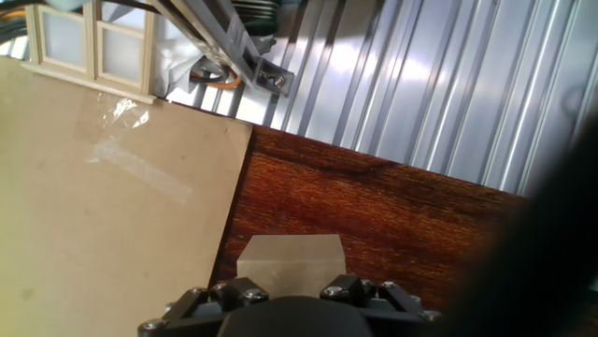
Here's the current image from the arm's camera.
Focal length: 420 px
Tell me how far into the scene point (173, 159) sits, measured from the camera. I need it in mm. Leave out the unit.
459
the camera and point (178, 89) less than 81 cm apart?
yes
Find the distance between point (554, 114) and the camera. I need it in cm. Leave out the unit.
45.2
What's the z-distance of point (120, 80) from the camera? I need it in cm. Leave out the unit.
45.5
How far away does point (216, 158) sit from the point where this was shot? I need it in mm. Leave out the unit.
458
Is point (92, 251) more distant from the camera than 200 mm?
yes
